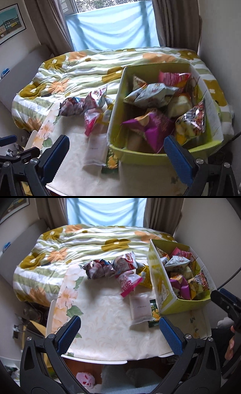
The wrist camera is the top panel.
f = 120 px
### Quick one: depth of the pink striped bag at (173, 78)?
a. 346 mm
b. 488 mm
a. 346 mm

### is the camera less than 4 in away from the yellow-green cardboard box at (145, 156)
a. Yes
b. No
b. No

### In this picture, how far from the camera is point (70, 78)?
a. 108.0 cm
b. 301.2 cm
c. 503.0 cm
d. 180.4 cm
a. 108.0 cm

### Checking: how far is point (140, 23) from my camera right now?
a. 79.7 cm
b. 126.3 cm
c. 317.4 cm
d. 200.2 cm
b. 126.3 cm

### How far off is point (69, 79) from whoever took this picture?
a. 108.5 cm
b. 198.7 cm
a. 108.5 cm

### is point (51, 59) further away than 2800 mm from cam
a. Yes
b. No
b. No

